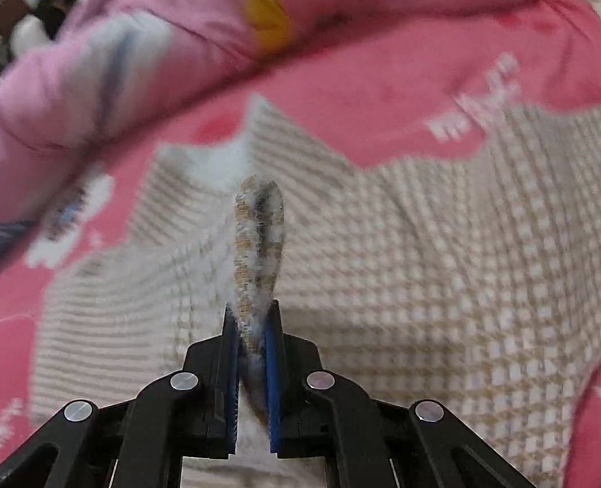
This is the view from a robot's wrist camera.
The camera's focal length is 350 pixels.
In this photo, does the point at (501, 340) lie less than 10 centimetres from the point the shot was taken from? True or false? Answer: false
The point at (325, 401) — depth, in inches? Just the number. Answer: 2.8
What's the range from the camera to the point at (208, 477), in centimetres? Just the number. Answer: 19.3
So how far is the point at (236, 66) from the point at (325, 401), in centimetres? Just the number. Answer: 48.8
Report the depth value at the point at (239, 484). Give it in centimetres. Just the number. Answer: 18.6
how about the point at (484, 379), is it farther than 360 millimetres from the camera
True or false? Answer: false
